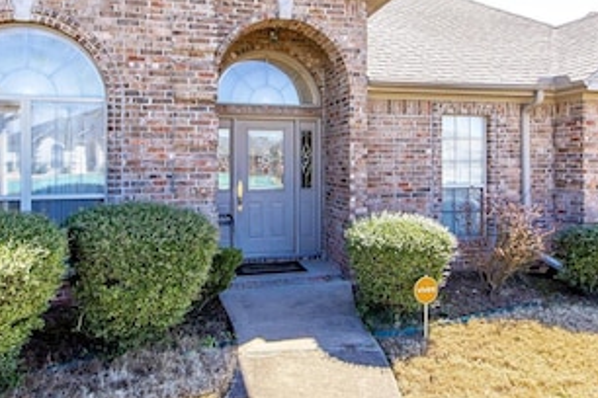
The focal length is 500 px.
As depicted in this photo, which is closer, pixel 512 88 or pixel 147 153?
pixel 147 153

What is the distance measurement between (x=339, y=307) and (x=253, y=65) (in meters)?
4.17

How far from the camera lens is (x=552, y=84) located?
8.45 metres

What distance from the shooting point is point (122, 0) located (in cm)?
581

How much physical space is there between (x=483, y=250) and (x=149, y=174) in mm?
5235

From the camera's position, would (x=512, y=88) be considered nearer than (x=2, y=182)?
No

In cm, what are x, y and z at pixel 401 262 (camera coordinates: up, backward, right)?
(-68, -574, 115)

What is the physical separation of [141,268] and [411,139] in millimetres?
5145

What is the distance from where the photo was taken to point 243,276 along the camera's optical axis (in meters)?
7.62

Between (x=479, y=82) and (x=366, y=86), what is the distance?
2133mm

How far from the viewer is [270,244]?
8477 mm

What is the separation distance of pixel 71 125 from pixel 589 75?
7835mm

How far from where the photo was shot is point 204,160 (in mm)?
6360

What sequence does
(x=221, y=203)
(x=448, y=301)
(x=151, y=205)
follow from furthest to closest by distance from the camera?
(x=221, y=203), (x=448, y=301), (x=151, y=205)

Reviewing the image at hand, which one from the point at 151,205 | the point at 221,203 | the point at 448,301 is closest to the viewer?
the point at 151,205

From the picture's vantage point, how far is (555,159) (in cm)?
896

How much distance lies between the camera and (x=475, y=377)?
477cm

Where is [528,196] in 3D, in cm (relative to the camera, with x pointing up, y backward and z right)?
(10, -890, 406)

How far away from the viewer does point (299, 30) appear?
23.9 feet

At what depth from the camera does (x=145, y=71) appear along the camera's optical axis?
5.97 metres

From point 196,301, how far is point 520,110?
6.44 meters

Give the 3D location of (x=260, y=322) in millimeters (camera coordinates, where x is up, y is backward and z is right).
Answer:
(-1368, -5844, -431)
